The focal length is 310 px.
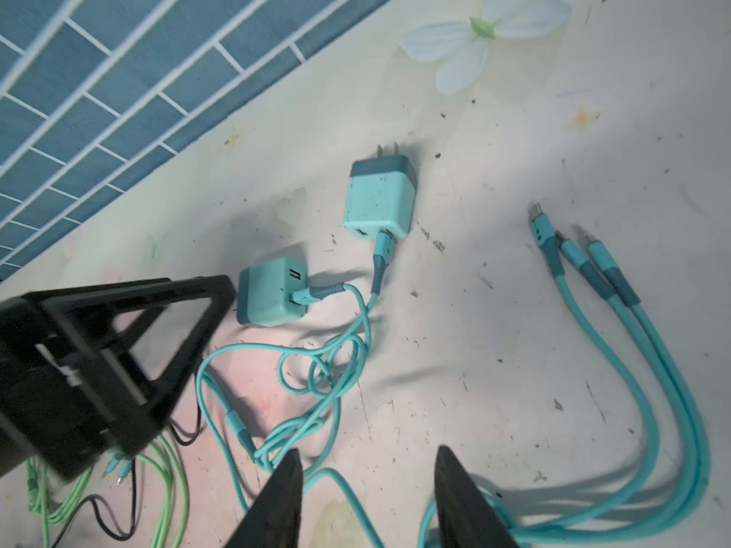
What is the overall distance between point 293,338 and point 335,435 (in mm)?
71

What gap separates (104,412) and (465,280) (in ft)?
0.593

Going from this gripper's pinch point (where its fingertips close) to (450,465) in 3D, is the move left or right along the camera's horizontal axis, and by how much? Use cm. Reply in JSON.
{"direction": "right", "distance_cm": 2.4}

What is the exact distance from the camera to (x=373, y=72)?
0.268 m

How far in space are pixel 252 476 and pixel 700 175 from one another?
0.301 meters

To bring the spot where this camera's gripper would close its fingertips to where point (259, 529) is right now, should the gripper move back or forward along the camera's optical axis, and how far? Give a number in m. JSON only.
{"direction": "back", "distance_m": 0.030}

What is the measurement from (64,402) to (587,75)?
0.304 metres

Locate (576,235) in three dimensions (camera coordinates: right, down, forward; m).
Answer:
(0.111, -0.019, 0.164)

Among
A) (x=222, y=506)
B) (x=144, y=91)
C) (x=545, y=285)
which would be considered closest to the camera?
(x=545, y=285)

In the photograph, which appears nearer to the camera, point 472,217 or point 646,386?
point 646,386

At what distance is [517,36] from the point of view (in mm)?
215

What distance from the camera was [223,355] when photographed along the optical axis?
0.837ft

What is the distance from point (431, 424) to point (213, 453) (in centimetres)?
17.3

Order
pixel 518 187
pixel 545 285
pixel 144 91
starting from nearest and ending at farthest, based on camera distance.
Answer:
pixel 545 285
pixel 518 187
pixel 144 91

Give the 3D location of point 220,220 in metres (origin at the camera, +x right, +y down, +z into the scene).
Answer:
(-0.144, -0.049, 0.309)

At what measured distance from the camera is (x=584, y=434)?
13.8cm

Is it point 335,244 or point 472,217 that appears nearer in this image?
point 472,217

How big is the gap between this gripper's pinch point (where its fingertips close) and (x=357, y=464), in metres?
0.102

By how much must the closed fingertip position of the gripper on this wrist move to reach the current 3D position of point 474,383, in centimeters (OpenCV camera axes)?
(6.0, 0.1, 7.3)

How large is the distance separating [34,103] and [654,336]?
568mm

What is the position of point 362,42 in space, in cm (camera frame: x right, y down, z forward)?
(-0.2, -19.5, 28.6)

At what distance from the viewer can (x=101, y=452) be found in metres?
0.129

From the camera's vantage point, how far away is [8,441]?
4.77 inches

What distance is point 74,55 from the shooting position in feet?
1.018

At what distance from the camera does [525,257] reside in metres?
0.172

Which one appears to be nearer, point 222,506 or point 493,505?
point 493,505

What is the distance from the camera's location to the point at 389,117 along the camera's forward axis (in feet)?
0.807
